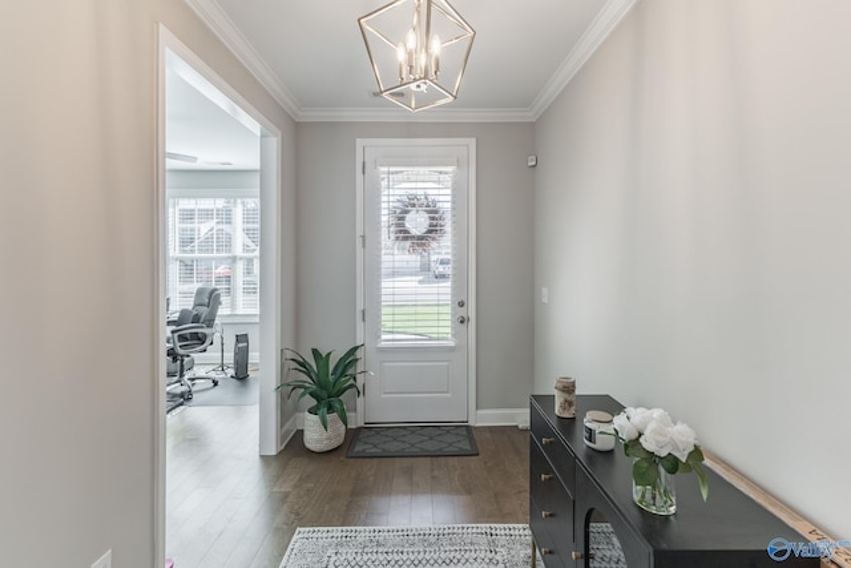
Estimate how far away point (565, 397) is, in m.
1.704
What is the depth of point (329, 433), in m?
3.109
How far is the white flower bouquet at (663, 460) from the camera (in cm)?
102.8
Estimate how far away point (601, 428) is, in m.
1.413
